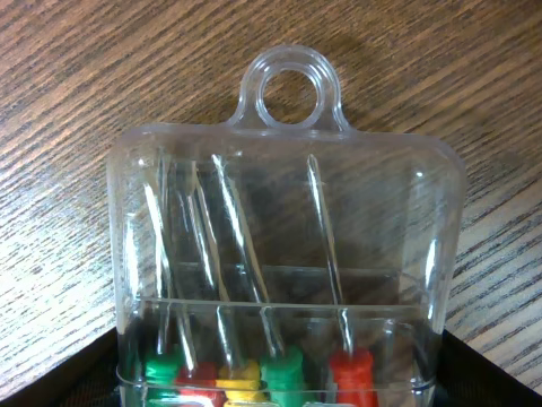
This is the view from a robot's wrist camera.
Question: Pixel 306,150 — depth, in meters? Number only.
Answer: 0.088

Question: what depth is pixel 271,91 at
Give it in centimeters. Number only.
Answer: 8.7

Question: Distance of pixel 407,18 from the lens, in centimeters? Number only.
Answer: 8.4

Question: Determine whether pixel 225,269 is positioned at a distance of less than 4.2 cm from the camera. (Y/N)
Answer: N.

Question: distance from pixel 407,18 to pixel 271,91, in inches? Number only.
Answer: 1.4

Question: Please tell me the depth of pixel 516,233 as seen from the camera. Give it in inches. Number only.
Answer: 3.6

